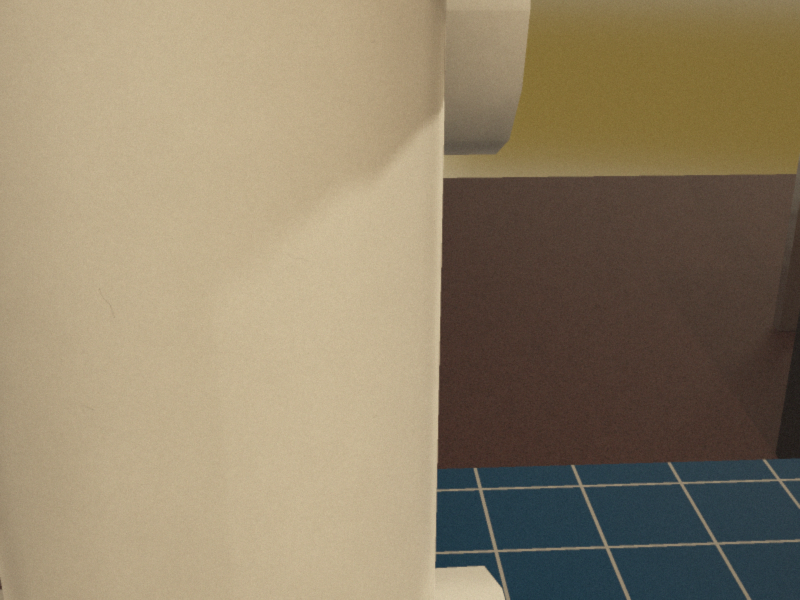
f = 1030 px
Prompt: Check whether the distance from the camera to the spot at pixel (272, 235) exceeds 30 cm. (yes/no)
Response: No.

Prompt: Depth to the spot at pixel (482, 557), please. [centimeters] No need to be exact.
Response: The spot at pixel (482, 557) sits about 45 cm away.

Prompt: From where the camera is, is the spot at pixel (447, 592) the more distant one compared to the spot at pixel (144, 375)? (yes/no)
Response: Yes.

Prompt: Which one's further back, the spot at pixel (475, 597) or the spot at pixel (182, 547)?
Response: The spot at pixel (475, 597) is farther.

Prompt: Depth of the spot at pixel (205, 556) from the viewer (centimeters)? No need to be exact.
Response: Estimated at 15 cm.

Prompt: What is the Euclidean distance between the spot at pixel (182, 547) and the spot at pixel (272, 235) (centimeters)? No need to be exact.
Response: My estimate is 5 cm.

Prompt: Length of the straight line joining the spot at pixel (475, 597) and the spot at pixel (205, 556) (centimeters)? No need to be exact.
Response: Roughly 8 cm in a straight line.

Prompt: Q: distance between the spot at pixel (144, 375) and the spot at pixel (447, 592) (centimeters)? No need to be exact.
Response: I'd say 10 cm.

